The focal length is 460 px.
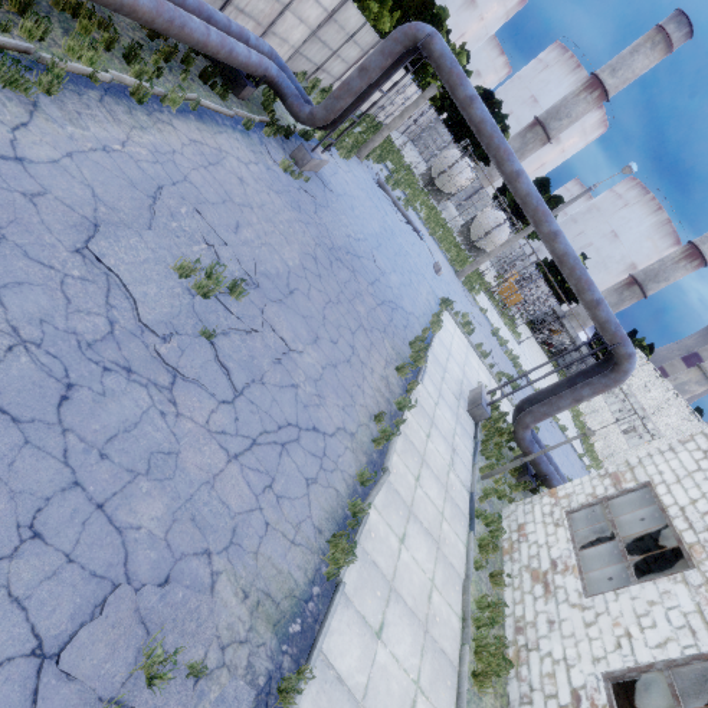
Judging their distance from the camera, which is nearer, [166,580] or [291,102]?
[166,580]

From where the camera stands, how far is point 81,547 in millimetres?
4098

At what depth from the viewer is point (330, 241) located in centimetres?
1386

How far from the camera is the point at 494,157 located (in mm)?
13456

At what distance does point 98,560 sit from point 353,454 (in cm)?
509

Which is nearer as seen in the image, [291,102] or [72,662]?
[72,662]

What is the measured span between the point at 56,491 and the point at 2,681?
4.87ft

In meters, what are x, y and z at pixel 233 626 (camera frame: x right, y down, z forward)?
(-1.31, 2.98, 4.88)

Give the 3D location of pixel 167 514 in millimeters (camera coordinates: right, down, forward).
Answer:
(-2050, 1770, 4959)

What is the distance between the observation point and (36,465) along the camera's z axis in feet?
13.7

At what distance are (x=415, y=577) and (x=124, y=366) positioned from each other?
6.09 m

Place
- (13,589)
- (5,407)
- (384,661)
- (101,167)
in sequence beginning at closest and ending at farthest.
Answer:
(13,589) < (5,407) < (384,661) < (101,167)

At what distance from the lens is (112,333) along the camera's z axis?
18.6ft

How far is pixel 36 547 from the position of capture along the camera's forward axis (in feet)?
12.6

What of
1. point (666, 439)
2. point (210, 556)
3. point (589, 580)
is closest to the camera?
point (210, 556)

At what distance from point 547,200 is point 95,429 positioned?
60216 millimetres

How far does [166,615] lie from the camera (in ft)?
14.3

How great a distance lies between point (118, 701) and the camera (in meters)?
3.70

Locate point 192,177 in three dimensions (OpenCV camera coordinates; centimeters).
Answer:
(-322, -349, 924)

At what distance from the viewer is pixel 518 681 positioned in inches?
342

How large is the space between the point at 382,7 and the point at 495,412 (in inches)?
737

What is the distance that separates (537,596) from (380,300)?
29.8 ft

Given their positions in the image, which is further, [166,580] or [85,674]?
[166,580]
